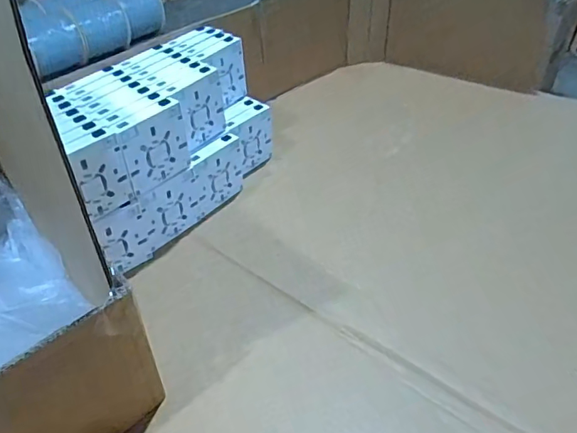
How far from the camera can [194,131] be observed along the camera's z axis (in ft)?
2.038

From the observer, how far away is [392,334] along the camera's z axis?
20.21 inches

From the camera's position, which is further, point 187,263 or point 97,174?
point 187,263

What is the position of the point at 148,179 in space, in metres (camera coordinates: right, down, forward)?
(-0.161, -0.042, 0.555)

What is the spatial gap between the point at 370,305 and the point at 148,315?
0.242m

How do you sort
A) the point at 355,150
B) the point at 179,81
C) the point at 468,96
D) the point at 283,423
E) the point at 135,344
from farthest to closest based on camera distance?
1. the point at 468,96
2. the point at 355,150
3. the point at 179,81
4. the point at 283,423
5. the point at 135,344

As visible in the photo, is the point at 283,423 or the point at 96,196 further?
the point at 96,196

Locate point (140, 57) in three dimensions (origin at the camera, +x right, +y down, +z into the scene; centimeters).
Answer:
(-19.6, -21.1, 63.9)

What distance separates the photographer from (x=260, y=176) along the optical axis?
2.367 ft

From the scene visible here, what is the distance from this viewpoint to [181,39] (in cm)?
69.0

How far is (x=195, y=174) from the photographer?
61.6 centimetres

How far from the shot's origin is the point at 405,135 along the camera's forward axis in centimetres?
80.5

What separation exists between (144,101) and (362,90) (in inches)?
19.31

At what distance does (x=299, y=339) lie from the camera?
1.652ft

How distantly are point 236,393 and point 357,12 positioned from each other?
77.7cm

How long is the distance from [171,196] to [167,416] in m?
0.262

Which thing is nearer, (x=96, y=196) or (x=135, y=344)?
(x=135, y=344)

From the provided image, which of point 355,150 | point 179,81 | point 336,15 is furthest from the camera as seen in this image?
point 336,15

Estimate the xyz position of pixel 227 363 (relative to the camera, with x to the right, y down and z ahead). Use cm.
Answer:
(-6.0, 14.4, 48.0)

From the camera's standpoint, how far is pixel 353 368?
47.9 centimetres

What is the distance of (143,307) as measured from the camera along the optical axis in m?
0.532

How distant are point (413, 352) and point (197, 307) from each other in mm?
231
